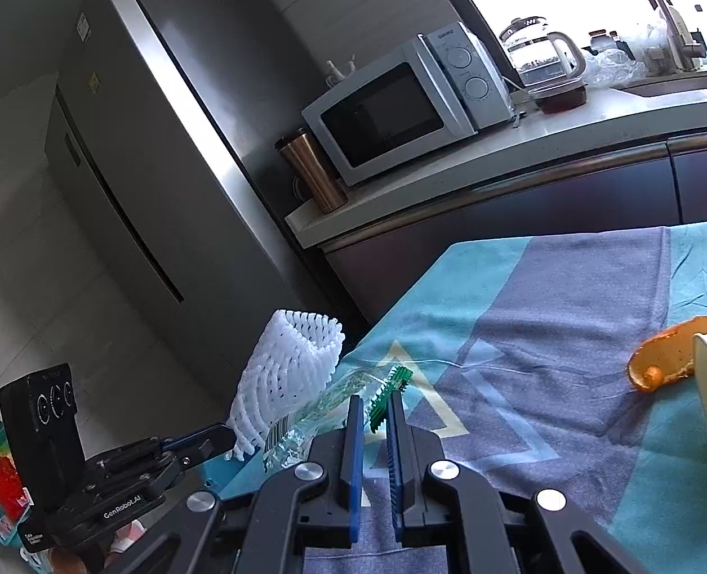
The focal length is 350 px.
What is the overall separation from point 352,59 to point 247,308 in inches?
31.11

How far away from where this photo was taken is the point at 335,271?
792 millimetres

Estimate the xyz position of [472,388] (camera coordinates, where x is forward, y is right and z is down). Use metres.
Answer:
(0.241, 0.089, 0.075)

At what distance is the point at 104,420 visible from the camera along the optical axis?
106.2cm

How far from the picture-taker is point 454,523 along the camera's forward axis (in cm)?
5.6

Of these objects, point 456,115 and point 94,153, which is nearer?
point 456,115

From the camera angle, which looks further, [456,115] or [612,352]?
[456,115]

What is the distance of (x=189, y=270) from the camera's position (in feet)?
2.949

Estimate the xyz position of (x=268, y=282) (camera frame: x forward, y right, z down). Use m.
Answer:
(0.771, -0.193, -0.011)

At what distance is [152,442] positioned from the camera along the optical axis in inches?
8.16

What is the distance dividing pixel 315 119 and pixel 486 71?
426 millimetres

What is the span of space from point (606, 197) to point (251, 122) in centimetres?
76.4

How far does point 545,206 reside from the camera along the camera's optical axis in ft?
1.616

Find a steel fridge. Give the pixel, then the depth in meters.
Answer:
(143, 184), 0.772 meters

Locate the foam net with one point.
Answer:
(289, 375)

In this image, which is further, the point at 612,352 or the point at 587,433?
the point at 612,352

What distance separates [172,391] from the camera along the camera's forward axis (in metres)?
1.334

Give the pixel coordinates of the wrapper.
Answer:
[324,414]

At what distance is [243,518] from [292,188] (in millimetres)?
819

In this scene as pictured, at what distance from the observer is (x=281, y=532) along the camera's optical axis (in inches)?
2.04

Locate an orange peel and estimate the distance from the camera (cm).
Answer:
[667, 353], 13.6 cm
